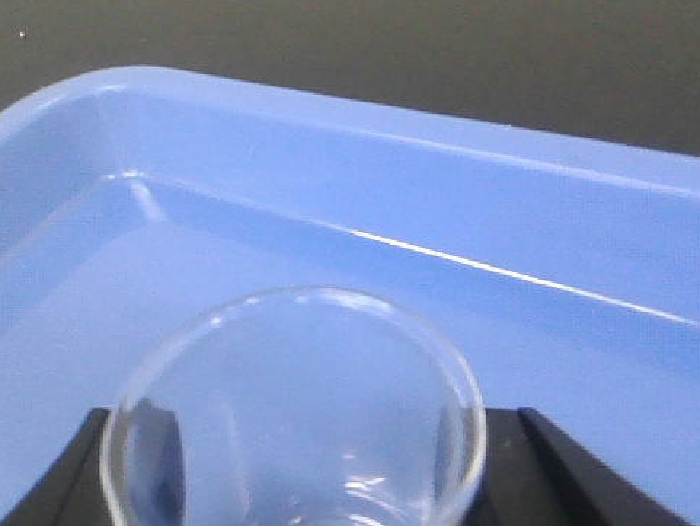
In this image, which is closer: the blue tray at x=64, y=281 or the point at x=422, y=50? the blue tray at x=64, y=281
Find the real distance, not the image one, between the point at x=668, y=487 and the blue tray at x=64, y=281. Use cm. 16.6 centimeters
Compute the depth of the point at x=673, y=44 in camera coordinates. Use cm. 28.5 centimeters
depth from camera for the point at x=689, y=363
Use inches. 6.6 inches
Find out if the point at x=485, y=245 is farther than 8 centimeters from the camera yes
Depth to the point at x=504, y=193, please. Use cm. 17.9 centimeters
